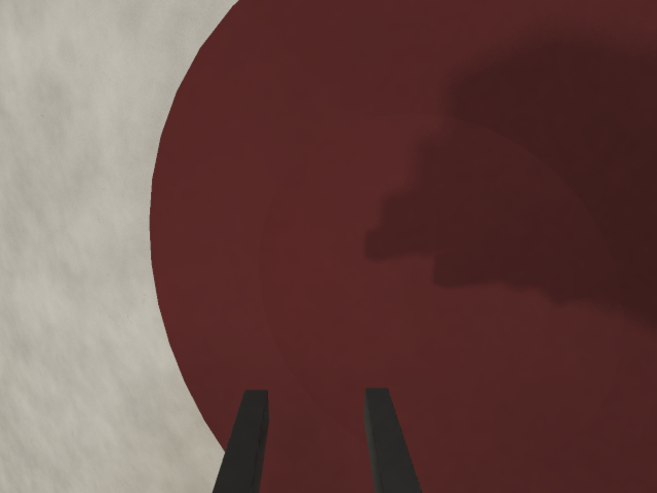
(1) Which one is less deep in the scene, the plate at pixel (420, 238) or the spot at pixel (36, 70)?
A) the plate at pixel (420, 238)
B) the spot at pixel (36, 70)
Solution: A) the plate at pixel (420, 238)
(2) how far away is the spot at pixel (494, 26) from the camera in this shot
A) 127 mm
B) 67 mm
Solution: A) 127 mm
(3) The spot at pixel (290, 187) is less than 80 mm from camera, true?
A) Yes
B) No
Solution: B) No
